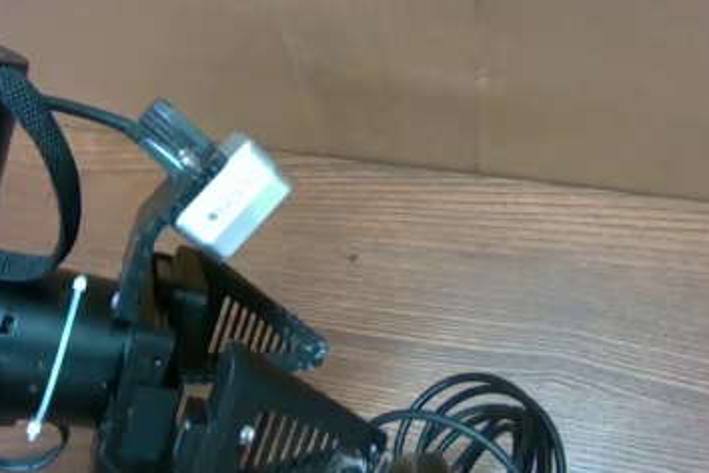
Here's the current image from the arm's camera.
Prompt: how wide the white block @ (229, 191) is?
(A) 0.9 inches (B) 0.4 inches (C) 1.9 inches (D) 4.0 inches
Response: (A)

Prompt: From this vantage point, how far off is the white block @ (229, 191)?
(A) 9.1 inches (B) 4.2 inches (C) 20.0 inches (D) 43.8 inches
Response: (A)

Prompt: How big is the white block @ (229, 191) along its longest side?
(A) 2.4 inches (B) 1.6 inches
Response: (B)

